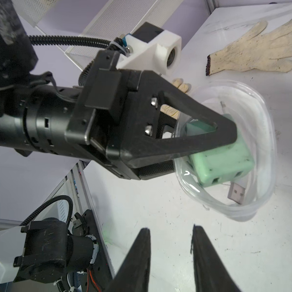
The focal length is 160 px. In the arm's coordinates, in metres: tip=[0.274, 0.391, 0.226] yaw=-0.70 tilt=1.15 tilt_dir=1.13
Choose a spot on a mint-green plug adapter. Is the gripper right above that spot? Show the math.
Mint-green plug adapter: pixel (224, 161)
Where the gripper would land: (239, 255)
Error right in the image ≈ 0.036 m, ignoring height (the point only appears left of the landing spot because of the viewpoint)
Error up in the image ≈ 0.043 m
Image right, in the arm's axes = (cos(yaw), sin(yaw)) = (cos(-0.70), sin(-0.70)) = (0.765, -0.644)
Image up, in the arm's axes = (-sin(yaw), cos(yaw)) = (0.644, 0.765)
Move = error right × image right + error up × image up = 0.036 × (0.765, -0.644) + 0.043 × (0.644, 0.765) = (0.055, 0.010) m
Goal = tip + move = (0.274, 0.391) + (0.055, 0.010) = (0.329, 0.401) m
Distance to move = √(0.055² + 0.010²) = 0.056 m
Lined up (within 0.02 m)? 0.056 ≥ 0.02, so no
